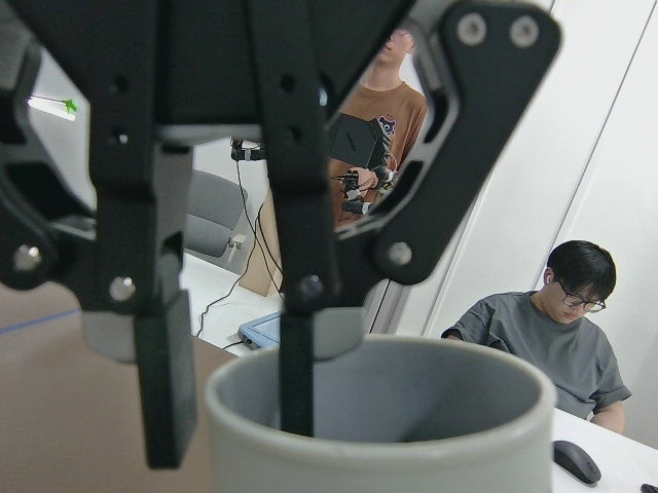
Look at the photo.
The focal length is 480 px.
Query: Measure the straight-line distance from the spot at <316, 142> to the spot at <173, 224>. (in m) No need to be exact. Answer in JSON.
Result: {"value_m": 0.04}
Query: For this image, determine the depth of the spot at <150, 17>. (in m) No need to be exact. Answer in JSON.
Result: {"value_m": 0.09}
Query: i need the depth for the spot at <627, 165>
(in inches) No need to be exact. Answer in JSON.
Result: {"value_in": 88}
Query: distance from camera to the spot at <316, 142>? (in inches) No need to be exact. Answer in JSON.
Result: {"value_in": 4}
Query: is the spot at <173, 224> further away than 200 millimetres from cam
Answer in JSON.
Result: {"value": false}
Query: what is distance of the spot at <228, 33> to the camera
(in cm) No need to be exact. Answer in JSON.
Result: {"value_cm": 9}
